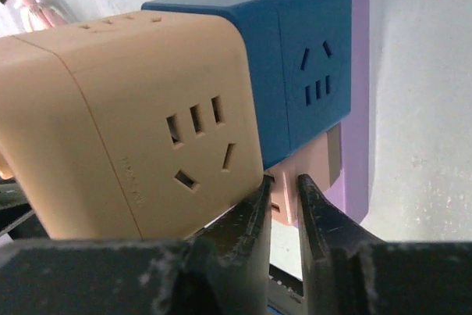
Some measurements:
Which side edge of the image does the beige cube adapter at 132,124 manage to be nearer to than the blue cube adapter at 303,69, right or left?
A: right
B: left
Answer: B
Would you be wrong to say the beige cube adapter at 132,124 is in neither the centre nor the left of the picture?
A: yes
B: no
Answer: A
After turning the picture upside down, would the blue cube adapter at 303,69 end up nearer the top edge than the beige cube adapter at 132,124?
A: yes
B: no
Answer: B
First claim: the beige cube adapter at 132,124 is not nearer the camera than the blue cube adapter at 303,69. Second claim: the blue cube adapter at 303,69 is not nearer the camera than the beige cube adapter at 132,124. Which is accurate, the second claim or the first claim?
A: the second claim
B: the first claim
Answer: A
If pixel rows were numbered from the bottom of the photo upward, which of the beige cube adapter at 132,124 or the blue cube adapter at 303,69 would sit on a lower-numbered row?
A: the blue cube adapter
B: the beige cube adapter
Answer: B
